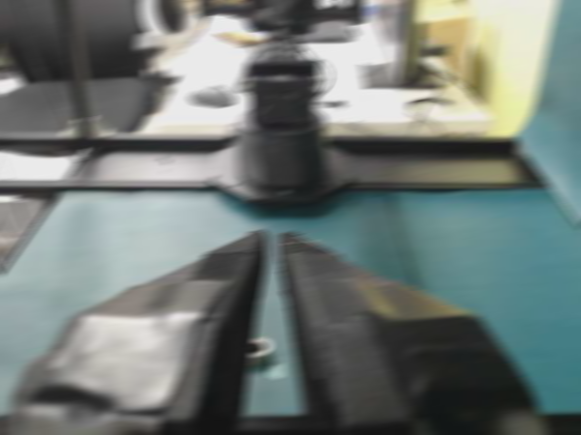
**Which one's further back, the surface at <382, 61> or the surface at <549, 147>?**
surface at <382, 61>

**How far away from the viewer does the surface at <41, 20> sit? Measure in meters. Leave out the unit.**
1.587

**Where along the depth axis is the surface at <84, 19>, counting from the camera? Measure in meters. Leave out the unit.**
1.634

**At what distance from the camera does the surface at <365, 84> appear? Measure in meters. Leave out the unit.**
1.183

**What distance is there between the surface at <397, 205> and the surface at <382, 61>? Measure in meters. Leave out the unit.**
0.824

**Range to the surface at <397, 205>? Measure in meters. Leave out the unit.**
0.588

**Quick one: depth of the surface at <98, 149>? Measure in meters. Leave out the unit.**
0.733

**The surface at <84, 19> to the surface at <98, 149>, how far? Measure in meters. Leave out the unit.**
1.071

